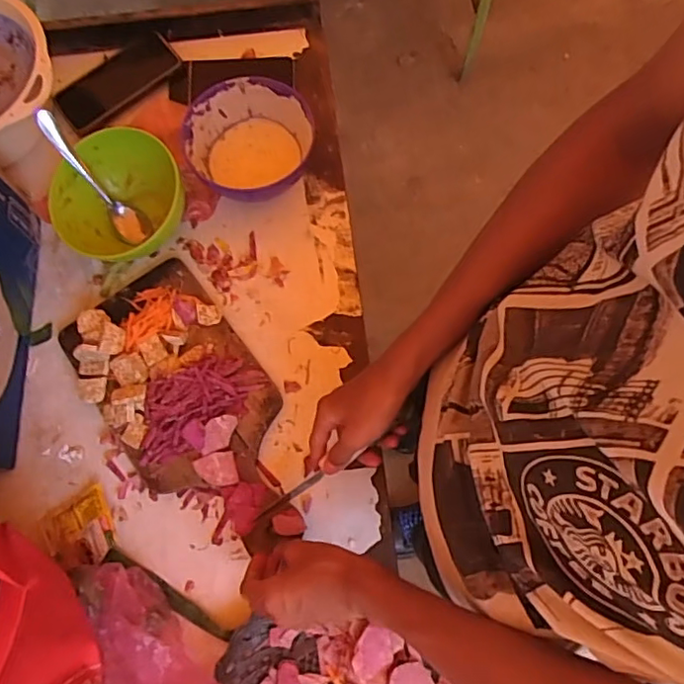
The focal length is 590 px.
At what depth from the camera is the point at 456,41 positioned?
1.667 metres

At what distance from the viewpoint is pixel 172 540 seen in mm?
604

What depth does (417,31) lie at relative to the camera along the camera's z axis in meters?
1.629

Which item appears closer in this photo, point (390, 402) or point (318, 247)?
point (390, 402)

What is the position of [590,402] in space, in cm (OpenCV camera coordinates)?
(11.4, 2.8, 26.8)

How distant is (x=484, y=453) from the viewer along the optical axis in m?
0.360

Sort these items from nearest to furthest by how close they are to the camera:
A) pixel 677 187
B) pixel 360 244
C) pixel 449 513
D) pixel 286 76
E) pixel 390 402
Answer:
pixel 677 187
pixel 449 513
pixel 390 402
pixel 286 76
pixel 360 244

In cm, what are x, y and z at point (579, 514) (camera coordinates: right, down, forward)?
(11.4, 8.3, 28.0)

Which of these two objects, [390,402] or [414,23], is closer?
[390,402]

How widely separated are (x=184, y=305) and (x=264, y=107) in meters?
0.265

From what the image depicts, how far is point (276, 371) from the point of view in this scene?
0.654 metres

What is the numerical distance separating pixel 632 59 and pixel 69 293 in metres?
1.673

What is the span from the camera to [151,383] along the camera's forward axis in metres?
0.622

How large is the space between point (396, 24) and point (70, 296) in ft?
4.393

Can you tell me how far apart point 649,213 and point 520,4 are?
1670 mm

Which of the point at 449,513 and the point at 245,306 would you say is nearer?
the point at 449,513

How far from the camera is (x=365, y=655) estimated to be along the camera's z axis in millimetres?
539

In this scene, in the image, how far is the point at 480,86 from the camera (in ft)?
5.319

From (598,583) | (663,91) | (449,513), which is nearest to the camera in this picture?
(598,583)

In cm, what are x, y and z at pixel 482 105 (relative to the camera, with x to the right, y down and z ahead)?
(38.6, -64.9, 160.6)

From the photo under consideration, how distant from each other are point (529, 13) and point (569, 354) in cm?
168.3

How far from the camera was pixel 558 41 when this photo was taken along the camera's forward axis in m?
1.641

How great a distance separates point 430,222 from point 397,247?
0.360 ft
